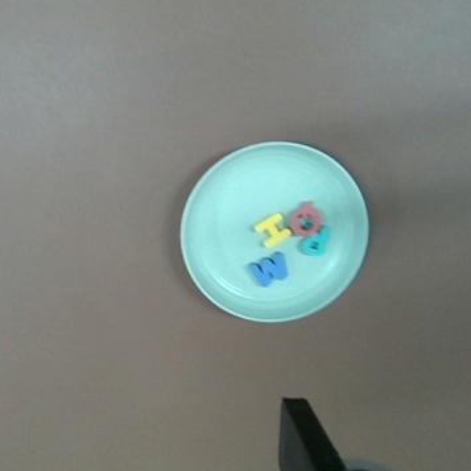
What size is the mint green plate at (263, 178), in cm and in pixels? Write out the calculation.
True span: about 20.0 cm
Edge pixels: (181, 232), (368, 232)
Span in pixels = 368 - 181 = 187 px
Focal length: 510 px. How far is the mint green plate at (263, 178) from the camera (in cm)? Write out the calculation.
Depth = focal length * true span / span in pixels = 510 * 20.0 / 187 = 54.5 cm
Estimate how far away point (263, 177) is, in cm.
55.7
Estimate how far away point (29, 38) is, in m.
0.533
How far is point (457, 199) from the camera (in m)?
0.560
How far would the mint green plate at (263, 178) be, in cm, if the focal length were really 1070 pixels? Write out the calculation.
Depth = focal length * true span / span in pixels = 1070 * 20.0 / 187 = 114.4 cm
